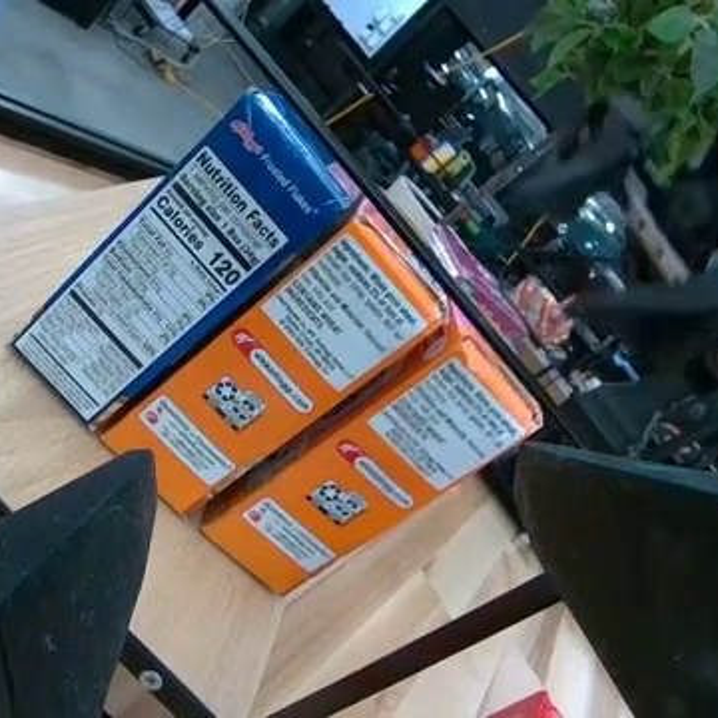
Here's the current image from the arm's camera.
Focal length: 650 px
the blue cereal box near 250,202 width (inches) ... 1.6
